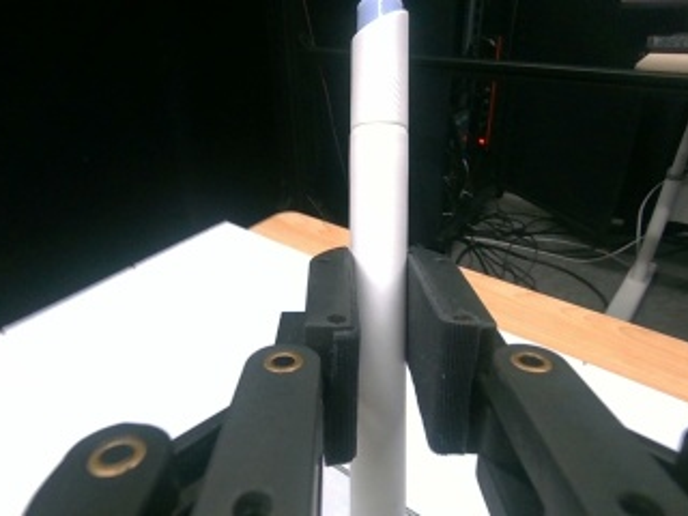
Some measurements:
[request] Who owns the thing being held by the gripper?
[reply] Can't tell from the photo.
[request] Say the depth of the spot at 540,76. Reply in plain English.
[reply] Approximately 37.0 inches.
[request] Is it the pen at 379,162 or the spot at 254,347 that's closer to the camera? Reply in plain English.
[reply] The pen at 379,162.
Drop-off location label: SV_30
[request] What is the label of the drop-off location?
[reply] SV_30
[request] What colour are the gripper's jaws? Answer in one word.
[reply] Black
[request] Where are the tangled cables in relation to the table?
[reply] The tangled cables are on the floor behind the table.
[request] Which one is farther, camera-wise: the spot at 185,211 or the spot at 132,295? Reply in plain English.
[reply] That's the spot at 185,211.
